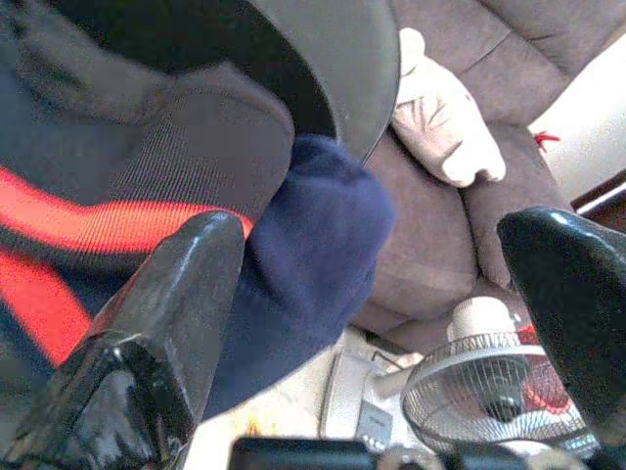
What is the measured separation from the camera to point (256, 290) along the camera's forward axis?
0.127 meters

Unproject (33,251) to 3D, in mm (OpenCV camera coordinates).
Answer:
(-67, 5, 95)

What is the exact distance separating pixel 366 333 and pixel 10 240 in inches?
41.54

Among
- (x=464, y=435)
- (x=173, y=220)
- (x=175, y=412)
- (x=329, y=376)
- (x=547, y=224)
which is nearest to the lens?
(x=175, y=412)

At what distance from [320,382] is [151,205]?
939 mm

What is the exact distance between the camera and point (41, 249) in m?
0.095

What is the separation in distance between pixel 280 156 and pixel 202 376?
0.096 m

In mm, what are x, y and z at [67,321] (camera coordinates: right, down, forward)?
(-63, 23, 101)

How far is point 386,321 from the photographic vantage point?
95.1 cm

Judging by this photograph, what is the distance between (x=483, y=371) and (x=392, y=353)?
438 millimetres

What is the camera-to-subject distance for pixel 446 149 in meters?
0.788

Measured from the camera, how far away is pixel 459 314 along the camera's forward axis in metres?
0.835

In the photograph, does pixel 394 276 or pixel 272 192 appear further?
pixel 394 276

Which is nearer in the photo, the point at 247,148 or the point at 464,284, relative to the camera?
the point at 247,148

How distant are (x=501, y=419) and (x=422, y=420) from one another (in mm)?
136

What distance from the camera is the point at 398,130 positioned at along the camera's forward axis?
2.721ft

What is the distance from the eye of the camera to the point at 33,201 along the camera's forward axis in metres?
0.103

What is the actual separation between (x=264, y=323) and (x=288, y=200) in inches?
1.76

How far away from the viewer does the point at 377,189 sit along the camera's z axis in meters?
0.165

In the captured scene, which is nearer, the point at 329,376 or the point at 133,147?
the point at 133,147

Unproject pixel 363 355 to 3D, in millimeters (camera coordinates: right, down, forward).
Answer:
(135, 333, 1054)

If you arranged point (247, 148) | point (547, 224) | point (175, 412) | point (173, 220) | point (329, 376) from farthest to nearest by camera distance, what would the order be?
point (329, 376), point (247, 148), point (173, 220), point (547, 224), point (175, 412)

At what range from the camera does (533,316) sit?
89 millimetres
